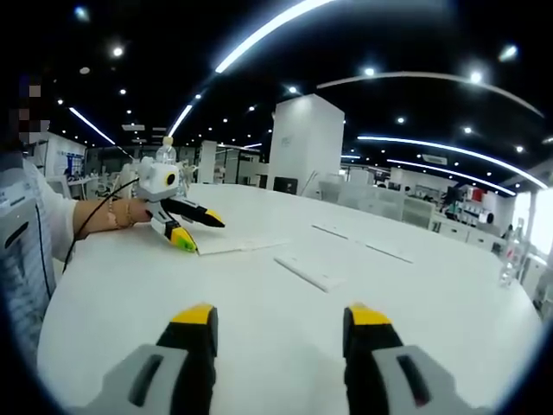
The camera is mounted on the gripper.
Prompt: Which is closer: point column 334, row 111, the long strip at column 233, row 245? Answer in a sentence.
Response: In the depth comparison of point column 334, row 111 and the long strip at column 233, row 245, the closer one is the long strip at column 233, row 245.

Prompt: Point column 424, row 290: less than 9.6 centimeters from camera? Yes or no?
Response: No.

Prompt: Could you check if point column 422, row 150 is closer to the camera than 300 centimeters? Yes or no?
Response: No.

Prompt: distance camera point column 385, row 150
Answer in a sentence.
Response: Relative to the camera, point column 385, row 150 sits at a depth of 468.6 centimeters.

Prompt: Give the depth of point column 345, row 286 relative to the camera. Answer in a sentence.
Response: Relative to the camera, point column 345, row 286 sits at a depth of 22.1 centimeters.

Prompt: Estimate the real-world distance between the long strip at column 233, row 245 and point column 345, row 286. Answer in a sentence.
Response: The Euclidean distance from the long strip at column 233, row 245 to point column 345, row 286 measures 19.8 centimeters.

